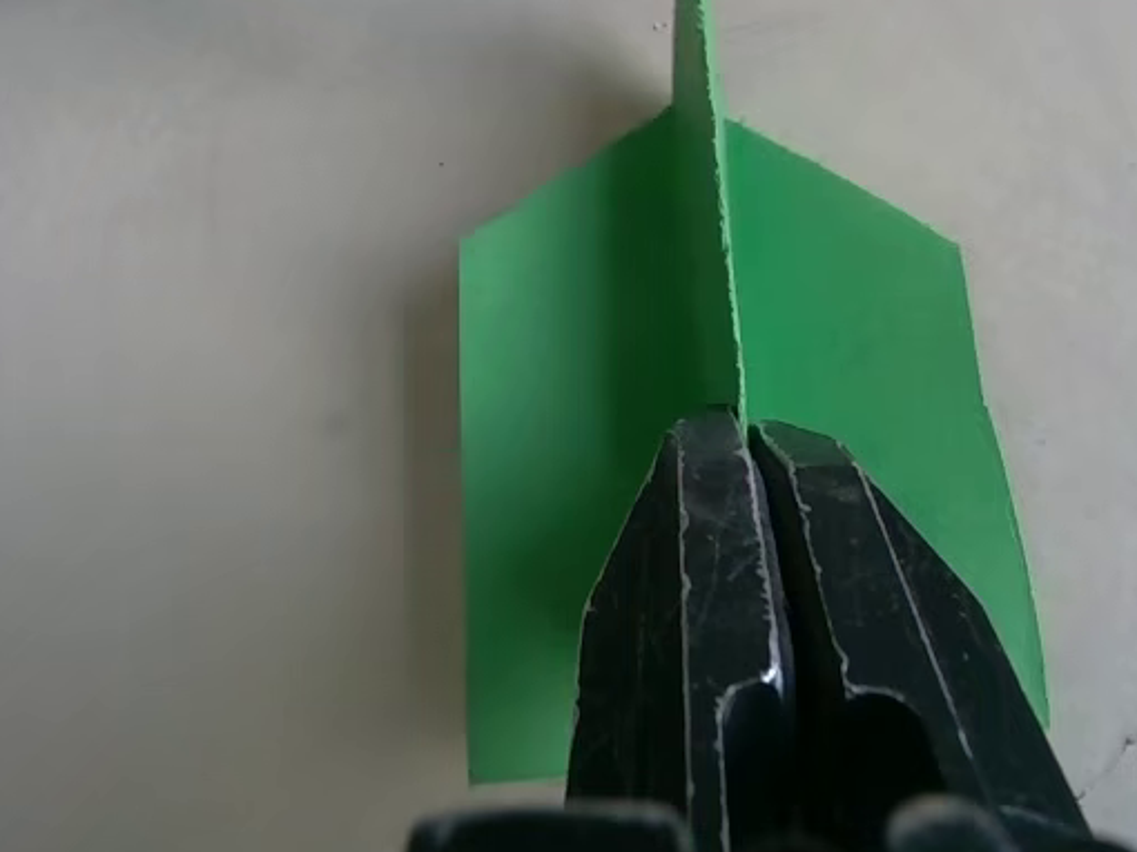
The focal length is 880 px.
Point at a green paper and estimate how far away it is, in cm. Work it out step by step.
Location: (632, 246)
Edges: (463, 354), (965, 291)
Apparent size = √((965 − 463)² + (354 − 291)²) = 506 px
Physical size ≈ 8.4 cm
Distance = focal length × physical size ÷ apparent size = 880 × 8.4 ÷ 506 = 14.6 cm
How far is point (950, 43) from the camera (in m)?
0.183
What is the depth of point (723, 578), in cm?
6.5
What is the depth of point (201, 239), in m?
0.161
